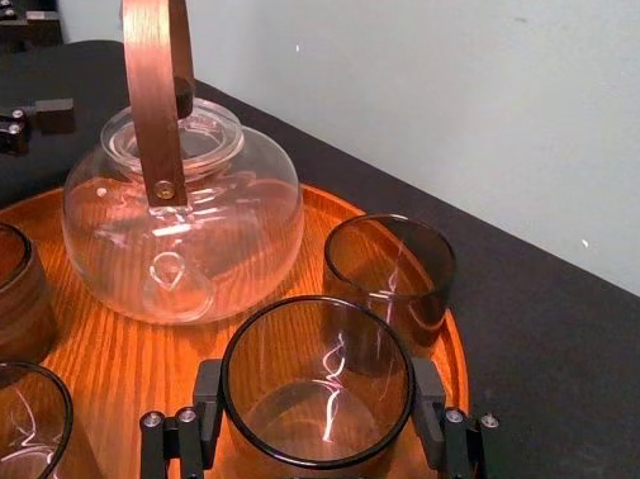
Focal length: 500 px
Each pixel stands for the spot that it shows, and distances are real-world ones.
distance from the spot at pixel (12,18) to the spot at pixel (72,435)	25.1 cm.
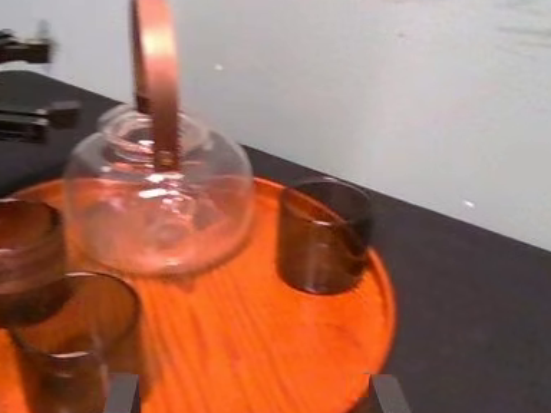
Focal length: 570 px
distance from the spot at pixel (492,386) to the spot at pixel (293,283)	13.9 cm.
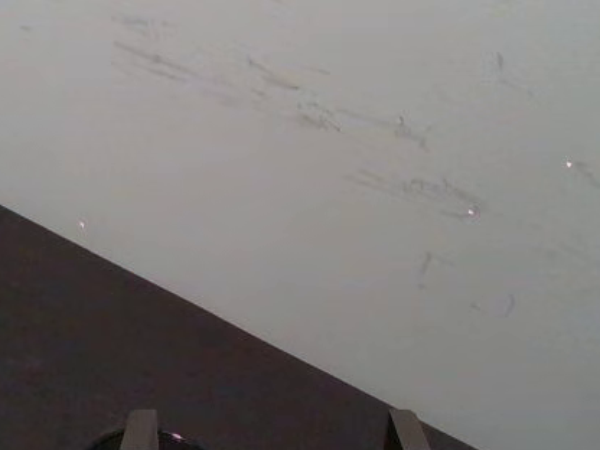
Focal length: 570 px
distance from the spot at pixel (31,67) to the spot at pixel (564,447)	49.0 cm.
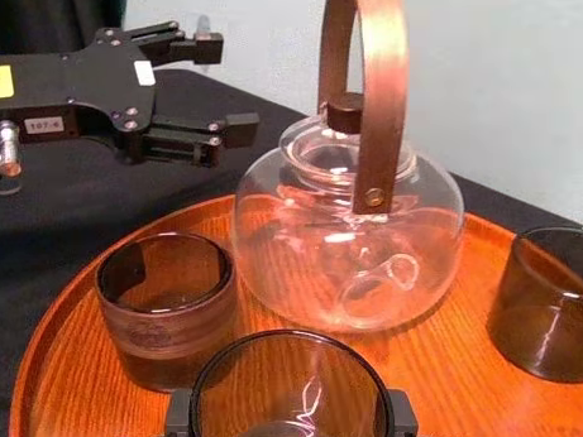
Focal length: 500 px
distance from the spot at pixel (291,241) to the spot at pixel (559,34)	27.1 cm.
